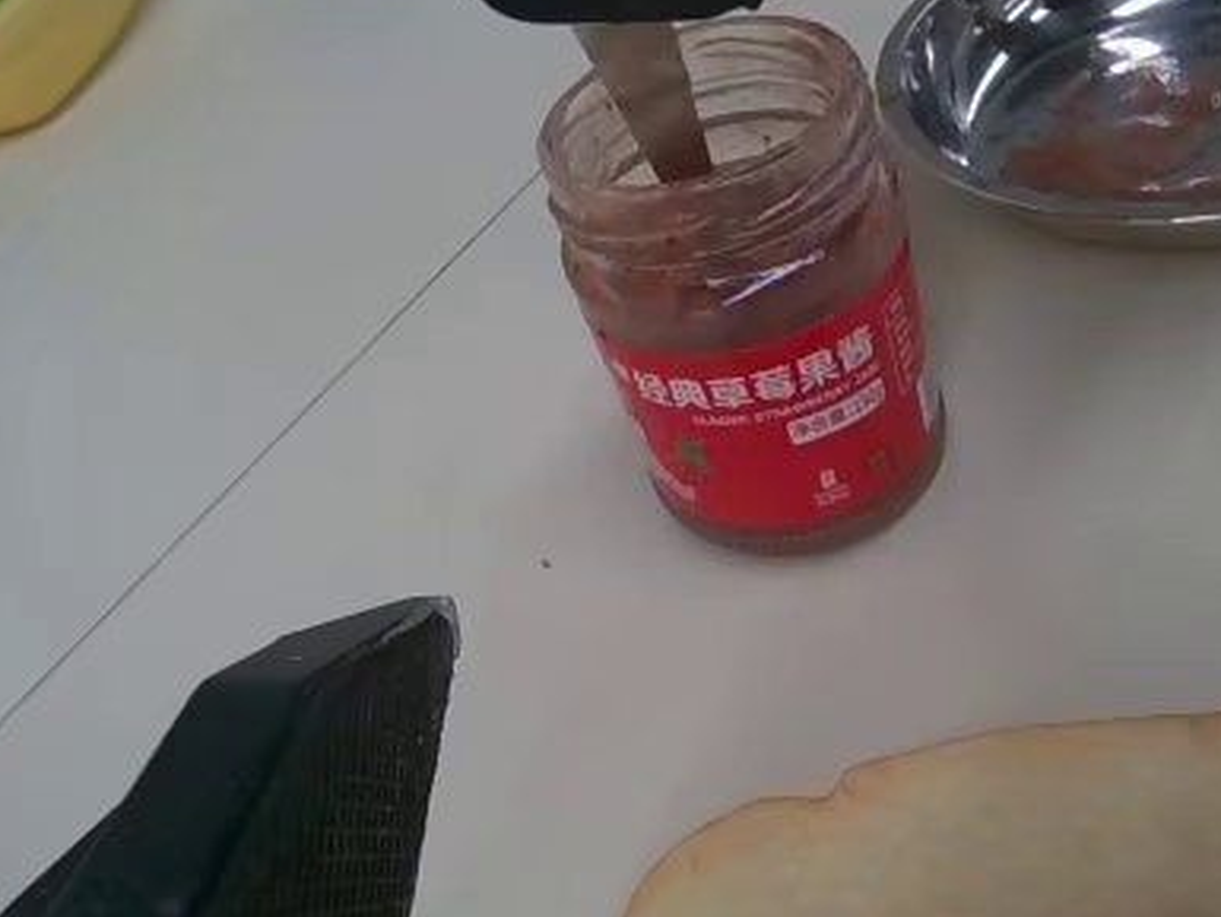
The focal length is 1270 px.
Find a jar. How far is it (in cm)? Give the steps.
Pixel: (743, 293)
Opposite edges: (593, 339), (908, 242)
Size in the image = √((908 - 593)² + (339 - 242)²) = 330 px
True size ≈ 5.2 cm
Distance from the camera = focal length × true size / size in the image = 1270 × 5.2 / 330 = 20.0 cm
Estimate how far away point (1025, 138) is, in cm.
30.0
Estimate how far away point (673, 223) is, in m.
0.18
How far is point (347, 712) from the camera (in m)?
0.08
